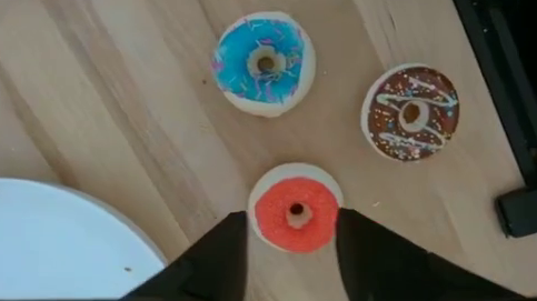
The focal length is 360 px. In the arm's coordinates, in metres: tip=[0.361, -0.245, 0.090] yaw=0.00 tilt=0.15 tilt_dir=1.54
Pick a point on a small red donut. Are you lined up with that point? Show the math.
Small red donut: pixel (296, 216)
Where the gripper would land: (273, 158)
Error right in the picture ≈ 0.010 m
Error up in the picture ≈ -0.026 m
Picture right, in the arm's axes = (cos(yaw), sin(yaw)) = (cos(0.00), sin(0.00)) = (1.000, 0.000)
Picture up, in the arm's axes = (-sin(yaw), cos(yaw)) = (0.000, 1.000)
Move = error right × picture right + error up × picture up = 0.010 × (1.000, 0.000) + (-0.026) × (0.000, 1.000) = (0.010, -0.026) m
Goal = tip + move = (0.361, -0.245) + (0.010, -0.026) = (0.371, -0.271) m
Distance to move = √(0.010² + (-0.026)²) = 0.028 m
Lined up (within 0.02 m)? 0.028 ≥ 0.02, so no
